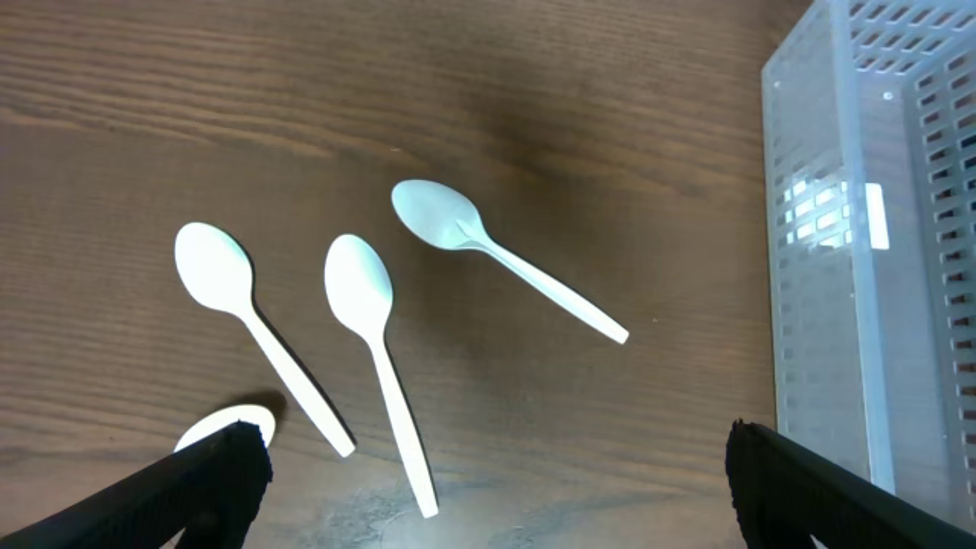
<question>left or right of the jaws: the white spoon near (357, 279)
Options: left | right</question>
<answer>left</answer>
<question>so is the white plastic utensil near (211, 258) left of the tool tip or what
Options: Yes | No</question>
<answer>Yes</answer>
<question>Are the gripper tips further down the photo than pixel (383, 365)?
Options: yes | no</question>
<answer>yes</answer>
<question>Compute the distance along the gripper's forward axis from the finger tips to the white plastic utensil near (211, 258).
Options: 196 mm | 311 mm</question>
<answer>196 mm</answer>
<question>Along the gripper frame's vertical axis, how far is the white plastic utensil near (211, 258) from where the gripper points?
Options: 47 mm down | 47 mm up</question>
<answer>47 mm down</answer>
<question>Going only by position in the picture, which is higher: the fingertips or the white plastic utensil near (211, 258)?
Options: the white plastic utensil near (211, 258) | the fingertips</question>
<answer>the white plastic utensil near (211, 258)</answer>
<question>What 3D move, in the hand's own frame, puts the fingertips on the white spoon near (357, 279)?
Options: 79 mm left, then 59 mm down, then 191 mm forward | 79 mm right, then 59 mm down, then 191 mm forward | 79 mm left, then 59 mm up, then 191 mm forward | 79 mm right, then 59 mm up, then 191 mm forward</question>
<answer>79 mm left, then 59 mm down, then 191 mm forward</answer>
